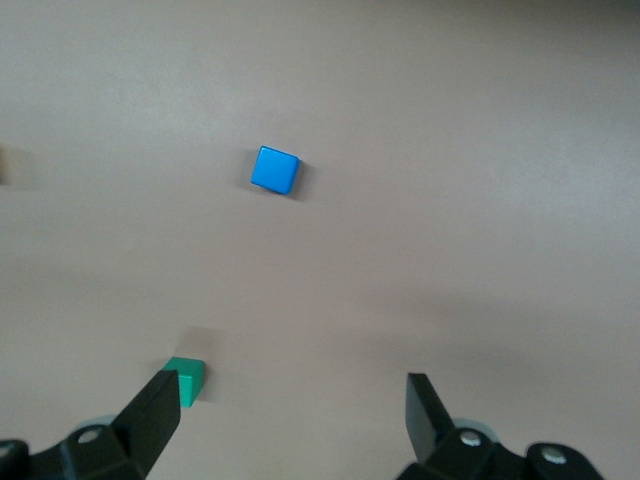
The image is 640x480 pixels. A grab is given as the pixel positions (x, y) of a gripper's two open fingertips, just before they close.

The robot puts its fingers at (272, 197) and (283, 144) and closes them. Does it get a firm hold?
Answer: Yes

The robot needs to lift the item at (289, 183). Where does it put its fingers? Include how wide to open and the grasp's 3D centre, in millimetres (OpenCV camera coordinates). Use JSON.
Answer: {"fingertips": [[251, 162], [303, 179]], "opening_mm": 73, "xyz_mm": [-61, -96, 525]}

